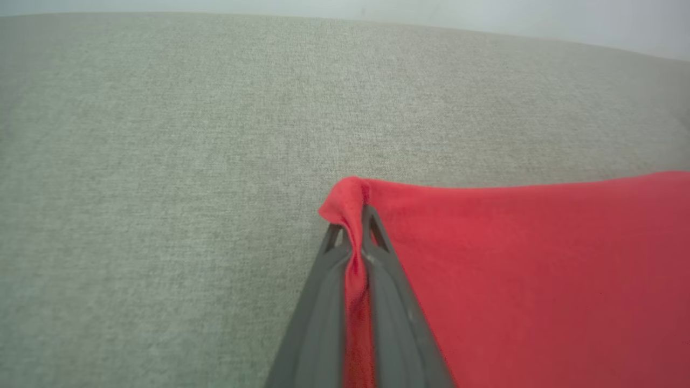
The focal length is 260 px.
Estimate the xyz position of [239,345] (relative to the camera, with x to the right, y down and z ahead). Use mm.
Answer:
(-39, 51, 93)

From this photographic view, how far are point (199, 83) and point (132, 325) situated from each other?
0.131 meters

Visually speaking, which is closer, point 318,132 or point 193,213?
point 193,213

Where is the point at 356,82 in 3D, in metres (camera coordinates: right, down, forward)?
(0.006, -0.079, 0.166)

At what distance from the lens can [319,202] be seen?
12.1 centimetres

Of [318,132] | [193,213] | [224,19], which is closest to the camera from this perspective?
[193,213]

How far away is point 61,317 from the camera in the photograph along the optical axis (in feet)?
0.298

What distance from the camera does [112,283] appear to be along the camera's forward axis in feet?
0.320

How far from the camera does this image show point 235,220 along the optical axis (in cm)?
11.4

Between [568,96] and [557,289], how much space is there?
6.27 inches

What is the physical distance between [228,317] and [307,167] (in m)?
0.074

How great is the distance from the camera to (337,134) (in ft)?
0.466

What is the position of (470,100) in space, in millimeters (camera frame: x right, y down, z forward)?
(82, -69, 170)

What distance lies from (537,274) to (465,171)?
5.9cm

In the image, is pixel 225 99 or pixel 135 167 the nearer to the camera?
pixel 135 167

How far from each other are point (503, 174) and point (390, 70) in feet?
0.330

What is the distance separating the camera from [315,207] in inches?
4.72

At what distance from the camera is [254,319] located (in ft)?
0.318

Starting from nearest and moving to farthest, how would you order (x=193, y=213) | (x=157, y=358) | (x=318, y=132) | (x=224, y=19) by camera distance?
(x=157, y=358), (x=193, y=213), (x=318, y=132), (x=224, y=19)

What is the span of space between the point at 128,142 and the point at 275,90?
0.267 ft

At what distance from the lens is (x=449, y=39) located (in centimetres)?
21.8

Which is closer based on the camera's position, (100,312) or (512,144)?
(100,312)

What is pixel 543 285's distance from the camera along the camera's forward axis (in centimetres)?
11.2
